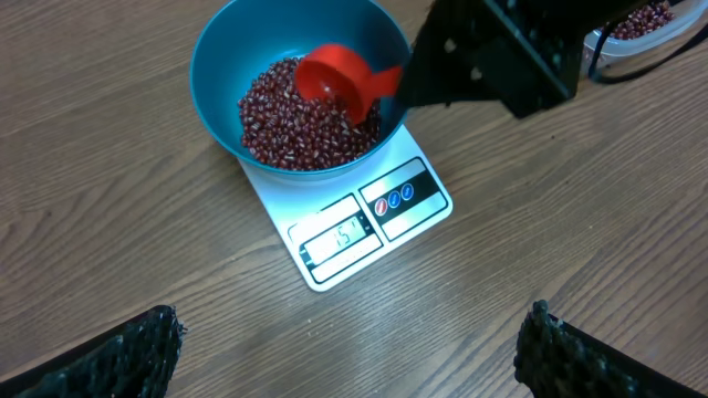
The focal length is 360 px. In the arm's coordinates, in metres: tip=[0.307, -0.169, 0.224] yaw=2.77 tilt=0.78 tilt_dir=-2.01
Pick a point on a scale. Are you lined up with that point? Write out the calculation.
Scale: at (376, 221)
Spot straight below the gripper: (336, 320)
Gap right in the picture ~ 0.033 m
Gap up in the picture ~ 0.085 m
Picture right, in the arm's axes = (cos(yaw), sin(yaw)) = (cos(2.77), sin(2.77)) = (-0.932, 0.363)
Picture up, in the arm's axes = (-sin(yaw), cos(yaw)) = (-0.363, -0.932)
Move = gap right * picture right + gap up * picture up = 0.033 * (-0.932, 0.363) + 0.085 * (-0.363, -0.932) = (-0.062, -0.067) m
Target = tip + move = (0.307, -0.169) + (-0.062, -0.067) = (0.245, -0.236) m
Distance to move = sqrt((-0.062)**2 + (-0.067)**2) = 0.091 m
Lined up (within 0.02 m)? 0.091 >= 0.02, so no
